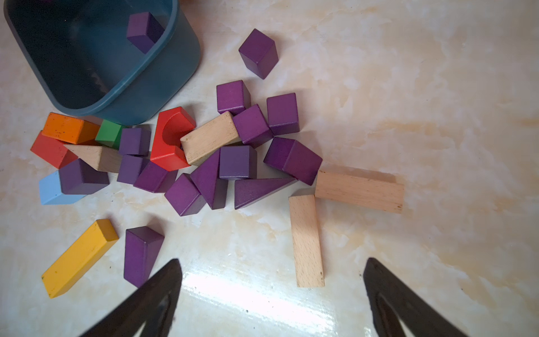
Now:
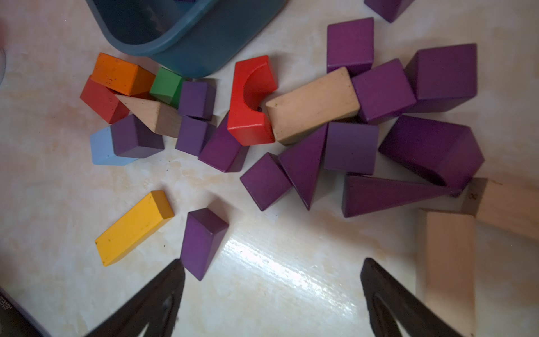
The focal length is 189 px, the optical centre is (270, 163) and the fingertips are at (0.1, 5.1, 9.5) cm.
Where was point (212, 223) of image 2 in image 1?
[147, 236]
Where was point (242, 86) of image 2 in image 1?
[162, 129]
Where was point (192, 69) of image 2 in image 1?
[129, 119]
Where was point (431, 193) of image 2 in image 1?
[283, 184]
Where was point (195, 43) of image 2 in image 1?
[130, 100]
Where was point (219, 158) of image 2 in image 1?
[149, 182]
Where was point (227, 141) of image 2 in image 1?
[156, 169]
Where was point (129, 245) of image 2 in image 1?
[76, 272]
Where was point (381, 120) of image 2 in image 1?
[258, 141]
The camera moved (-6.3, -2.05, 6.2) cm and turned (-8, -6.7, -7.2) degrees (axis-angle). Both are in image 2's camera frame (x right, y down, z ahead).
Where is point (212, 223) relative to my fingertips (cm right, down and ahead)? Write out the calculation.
Same point in image 1: (147, 236)
Lens distortion: small
With the camera's turn undone = (147, 236) rotated by (8, 6.7, 7.2) degrees = (174, 191)
Shift in x = 174 - 212 = -38 px
Pixels from centre = 174 - 270 = -96 px
Depth = (focal length · move right - pixels from centre · move ahead) / shift = (189 · (-6.3) - (-96) · 6.2) / (-38) = (-1190.7 - (-595.2)) / (-38) = -595.5 / (-38) = 15.7 cm
Right of the camera ≈ -4.8 cm
Down from the camera ≈ 4.7 cm
From the fingertips = (right, down, depth) - fingertips = (-4.8, 4.7, 15.7) - (0.1, 5.1, 9.5) = (-4.9, -0.4, 6.2) cm
Between the fingers? no
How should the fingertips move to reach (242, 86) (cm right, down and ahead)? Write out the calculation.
Same point in image 1: (162, 129)
Lens distortion: small
With the camera's turn undone = (162, 129) rotated by (8, 6.7, 7.2) degrees = (193, 92)
Shift in x = 193 - 242 = -49 px
Pixels from centre = 193 - 270 = -77 px
Depth = (focal length · move right - pixels from centre · move ahead) / shift = (189 · (-6.3) - (-77) · 6.2) / (-49) = (-1190.7 - (-477.4)) / (-49) = -713.3 / (-49) = 14.6 cm
Right of the camera ≈ -2.1 cm
Down from the camera ≈ -5.5 cm
From the fingertips = (right, down, depth) - fingertips = (-2.1, -5.5, 14.6) - (0.1, 5.1, 9.5) = (-2.2, -10.6, 5.1) cm
Between the fingers? no
